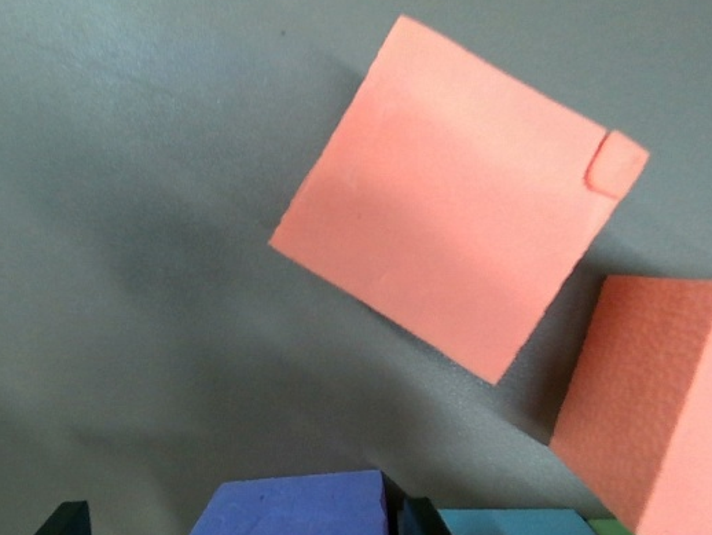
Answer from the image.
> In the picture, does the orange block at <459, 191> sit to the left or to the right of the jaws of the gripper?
right
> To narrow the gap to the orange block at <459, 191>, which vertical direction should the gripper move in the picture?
up
